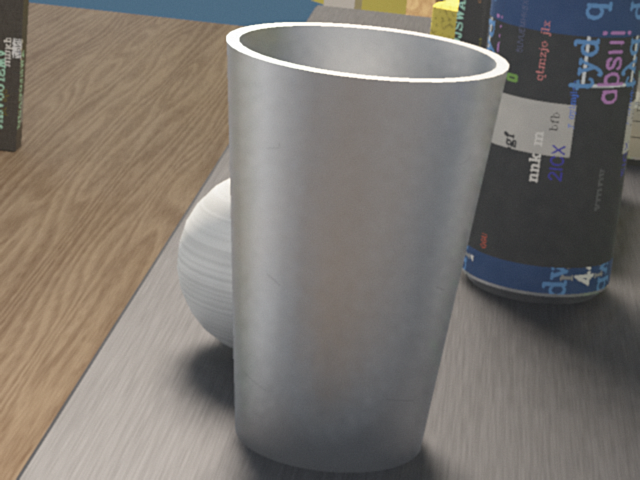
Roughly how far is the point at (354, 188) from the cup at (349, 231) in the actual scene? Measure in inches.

about 0.5 inches

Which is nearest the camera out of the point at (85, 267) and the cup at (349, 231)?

the cup at (349, 231)

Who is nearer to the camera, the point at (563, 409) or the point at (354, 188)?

the point at (354, 188)

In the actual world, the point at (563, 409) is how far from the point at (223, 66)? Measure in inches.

about 169.5 inches

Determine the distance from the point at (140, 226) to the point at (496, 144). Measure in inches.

about 109.1 inches

